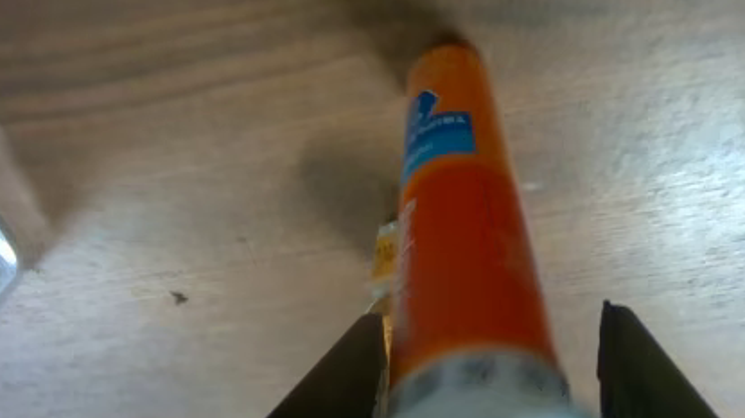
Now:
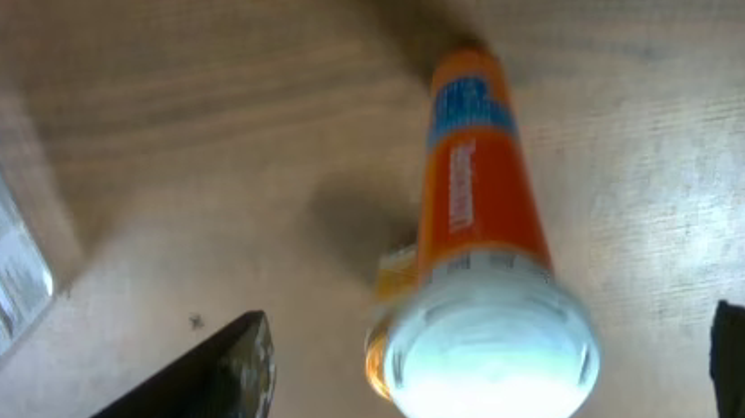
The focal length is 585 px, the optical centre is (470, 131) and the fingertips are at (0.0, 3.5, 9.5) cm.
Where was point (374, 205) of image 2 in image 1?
[368, 169]
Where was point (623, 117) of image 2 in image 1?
[657, 64]
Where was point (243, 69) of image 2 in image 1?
[212, 14]
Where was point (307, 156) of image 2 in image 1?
[292, 115]
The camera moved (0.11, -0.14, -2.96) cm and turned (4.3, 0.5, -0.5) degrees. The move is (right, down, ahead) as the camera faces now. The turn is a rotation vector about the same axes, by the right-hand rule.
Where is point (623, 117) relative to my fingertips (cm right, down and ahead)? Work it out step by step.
Same point in image 1: (657, 64)
Lens distortion: small
Without the rotation = (657, 64) rotated by (-4.3, -0.5, 0.5) degrees = (651, 110)
Disparity in x = 651 - 623 = 28 px
Pixels from centre = 651 - 470 = 181 px
Depth = (focal length · move right - pixels from centre · move ahead) / disparity = (585 · 0.11 - 181 · (-2.96)) / 28 = (64.35 - (-535.76)) / 28 = 600.11 / 28 = 21.4 cm
Right of the camera = (x - centre x) · depth / focal length = (623 - 470) · 21.4 / 585 = 5.6 cm
Down from the camera = (y - centre y) · depth / focal length = (117 - 131) · 21.4 / 585 = -0.5 cm
From the fingertips = (right, down, depth) - fingertips = (5.6, -0.5, 21.4) - (0.0, 3.5, 9.5) = (5.6, -4.0, 11.9) cm
Is that point where the fingertips would close? no
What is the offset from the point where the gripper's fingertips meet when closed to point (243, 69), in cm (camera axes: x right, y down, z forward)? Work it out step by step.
Same point in image 1: (212, 14)
Lens distortion: small
Without the rotation = (212, 14) rotated by (-4.3, -0.5, 0.5) degrees = (210, 56)
Disparity in x = 210 - 243 = -33 px
Pixels from centre = 210 - 470 = -260 px
Depth = (focal length · move right - pixels from centre · move ahead) / disparity = (585 · 0.11 - (-260) · (-2.96)) / (-33) = (64.35 - 769.6) / (-33) = -705.25 / (-33) = 21.4 cm
Right of the camera = (x - centre x) · depth / focal length = (243 - 470) · 21.4 / 585 = -8.3 cm
Down from the camera = (y - centre y) · depth / focal length = (69 - 131) · 21.4 / 585 = -2.3 cm
From the fingertips = (right, down, depth) - fingertips = (-8.3, -2.3, 21.4) - (0.0, 3.5, 9.5) = (-8.3, -5.8, 11.9) cm
Is that point where the fingertips would close? no
